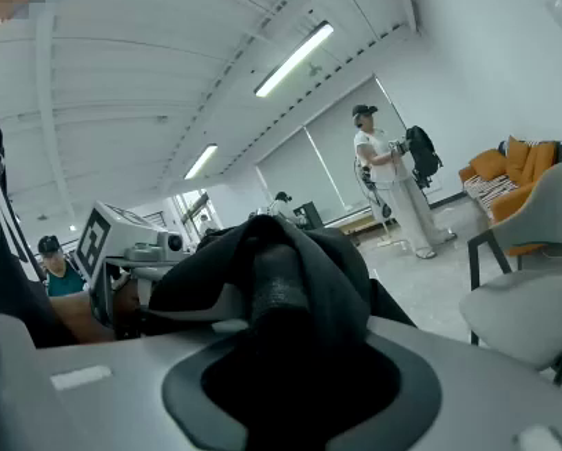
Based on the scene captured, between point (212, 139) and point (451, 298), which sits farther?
point (212, 139)

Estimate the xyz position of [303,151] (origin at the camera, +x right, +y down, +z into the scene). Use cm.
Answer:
(47.7, -162.7, 436.1)

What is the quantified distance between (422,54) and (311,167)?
2999 millimetres

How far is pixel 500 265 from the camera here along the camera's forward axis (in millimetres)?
560

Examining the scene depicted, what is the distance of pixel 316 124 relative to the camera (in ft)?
12.955

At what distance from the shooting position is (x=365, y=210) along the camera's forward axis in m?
3.826

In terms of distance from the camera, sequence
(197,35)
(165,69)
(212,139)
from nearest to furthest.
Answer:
(197,35), (165,69), (212,139)

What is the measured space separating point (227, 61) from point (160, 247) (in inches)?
105.69

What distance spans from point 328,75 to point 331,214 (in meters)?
2.856

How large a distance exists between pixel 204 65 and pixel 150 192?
3409 millimetres

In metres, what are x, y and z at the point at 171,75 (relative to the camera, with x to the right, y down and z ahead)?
(-1.241, -1.591, 1.852)

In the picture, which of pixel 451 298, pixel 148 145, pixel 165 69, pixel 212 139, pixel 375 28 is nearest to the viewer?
pixel 451 298

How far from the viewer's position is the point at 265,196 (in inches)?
204.32

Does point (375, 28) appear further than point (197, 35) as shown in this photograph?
Yes

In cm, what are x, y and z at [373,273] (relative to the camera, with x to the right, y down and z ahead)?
(100.9, 54.6, 213.7)

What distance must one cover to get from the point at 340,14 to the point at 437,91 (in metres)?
1.850

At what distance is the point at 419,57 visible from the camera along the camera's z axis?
87.17 inches

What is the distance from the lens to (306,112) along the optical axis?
3795mm

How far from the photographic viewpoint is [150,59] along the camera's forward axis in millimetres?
1523

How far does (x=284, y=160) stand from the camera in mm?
4756

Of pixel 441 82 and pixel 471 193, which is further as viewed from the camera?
pixel 441 82

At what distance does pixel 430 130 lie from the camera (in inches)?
101.85

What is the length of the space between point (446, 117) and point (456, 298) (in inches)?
111.20
